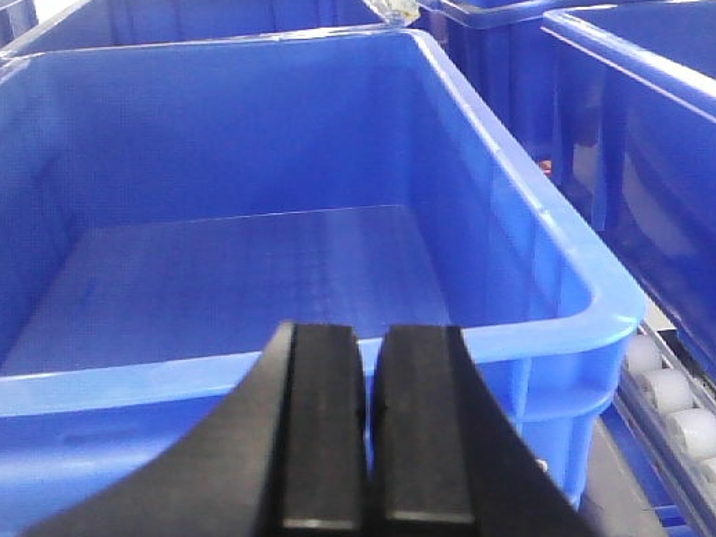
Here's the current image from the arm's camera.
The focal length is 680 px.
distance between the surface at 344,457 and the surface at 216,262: 472 mm.
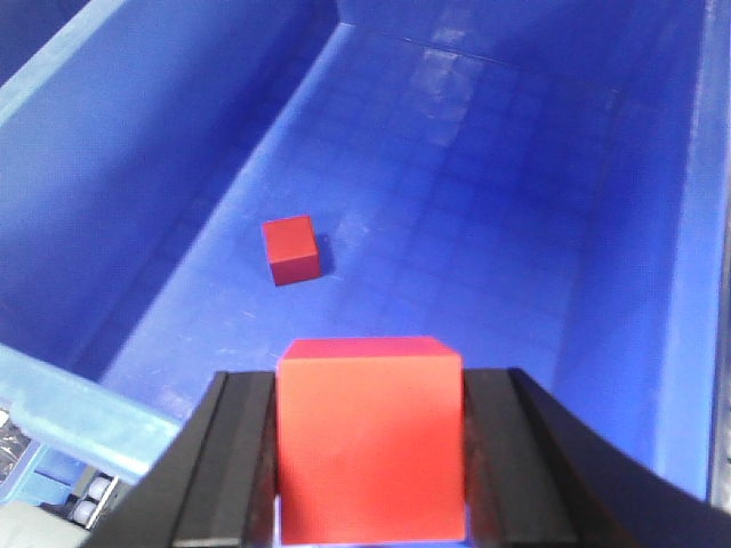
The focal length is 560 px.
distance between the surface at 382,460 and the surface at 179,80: 374 mm.
